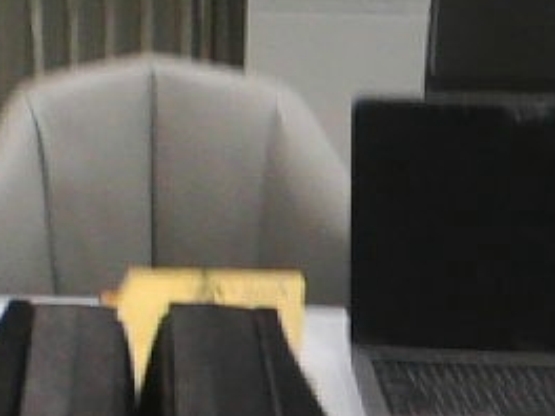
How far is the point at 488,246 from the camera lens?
34.50 inches

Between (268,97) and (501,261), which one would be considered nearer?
(501,261)

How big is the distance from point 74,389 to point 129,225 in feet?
3.699

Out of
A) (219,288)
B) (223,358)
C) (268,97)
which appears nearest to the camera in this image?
(223,358)

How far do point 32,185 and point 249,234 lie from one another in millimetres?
258

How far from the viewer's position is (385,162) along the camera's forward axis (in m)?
0.861

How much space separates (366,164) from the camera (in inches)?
33.85

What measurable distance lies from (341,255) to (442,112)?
1.034 ft

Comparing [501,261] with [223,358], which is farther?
[501,261]

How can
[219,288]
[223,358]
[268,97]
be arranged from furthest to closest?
[268,97] > [219,288] > [223,358]

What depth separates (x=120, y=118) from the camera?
120.9cm

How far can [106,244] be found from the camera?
47.39 inches

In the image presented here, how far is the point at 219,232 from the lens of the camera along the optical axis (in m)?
1.217

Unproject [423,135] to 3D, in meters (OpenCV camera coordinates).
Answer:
(0.118, -0.060, 0.860)

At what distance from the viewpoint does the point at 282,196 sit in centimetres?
119.4

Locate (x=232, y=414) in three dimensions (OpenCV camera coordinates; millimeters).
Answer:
(-4, 18, 94)

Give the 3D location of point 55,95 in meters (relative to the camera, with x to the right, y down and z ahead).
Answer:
(-0.263, -0.133, 1.201)

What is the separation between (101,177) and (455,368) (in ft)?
1.687

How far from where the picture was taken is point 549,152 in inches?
34.26

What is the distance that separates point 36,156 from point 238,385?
1.110m

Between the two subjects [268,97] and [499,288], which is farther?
[268,97]

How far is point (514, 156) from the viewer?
2.848 feet

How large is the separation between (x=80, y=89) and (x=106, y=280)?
0.230 meters
